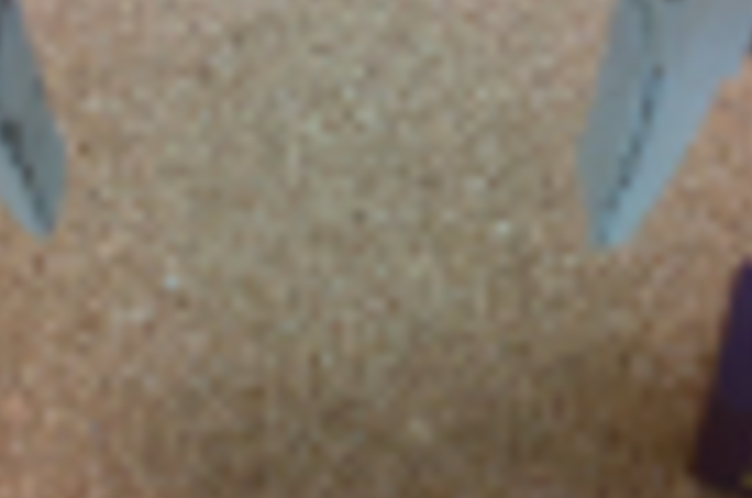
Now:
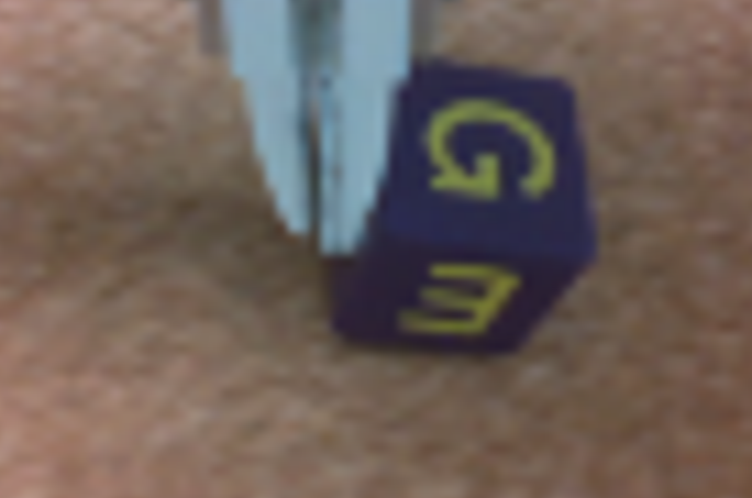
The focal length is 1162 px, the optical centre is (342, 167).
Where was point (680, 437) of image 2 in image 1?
out of view
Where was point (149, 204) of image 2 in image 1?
out of view
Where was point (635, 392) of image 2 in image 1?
out of view
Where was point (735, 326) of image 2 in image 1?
out of view
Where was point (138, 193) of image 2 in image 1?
out of view
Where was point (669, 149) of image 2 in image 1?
out of view
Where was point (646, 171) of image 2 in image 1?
out of view
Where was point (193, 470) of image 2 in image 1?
out of view
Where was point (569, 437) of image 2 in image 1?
out of view
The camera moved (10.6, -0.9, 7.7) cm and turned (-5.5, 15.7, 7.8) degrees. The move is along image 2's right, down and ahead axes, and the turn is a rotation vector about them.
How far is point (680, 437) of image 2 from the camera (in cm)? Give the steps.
In image 1: out of view, so can't triangulate
Depth by eye ~ 19.2 cm
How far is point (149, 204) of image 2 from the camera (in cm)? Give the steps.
In image 1: out of view, so can't triangulate
Depth by eye ~ 20.9 cm
